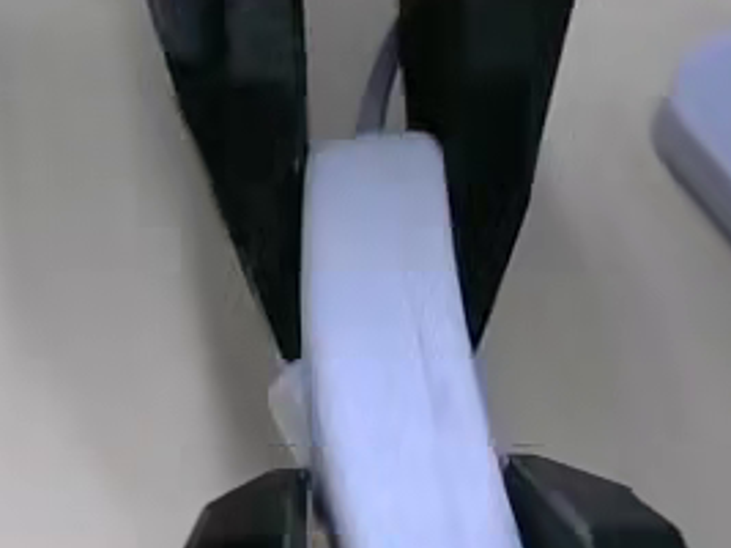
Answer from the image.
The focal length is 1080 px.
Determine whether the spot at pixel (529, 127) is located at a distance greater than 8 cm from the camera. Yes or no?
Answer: Yes
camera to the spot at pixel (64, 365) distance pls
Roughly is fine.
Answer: 17 cm
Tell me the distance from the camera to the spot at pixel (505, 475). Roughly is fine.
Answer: 9 cm
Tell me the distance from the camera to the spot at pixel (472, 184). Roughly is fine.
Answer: 11 cm
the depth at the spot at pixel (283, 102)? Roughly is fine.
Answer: 11 cm
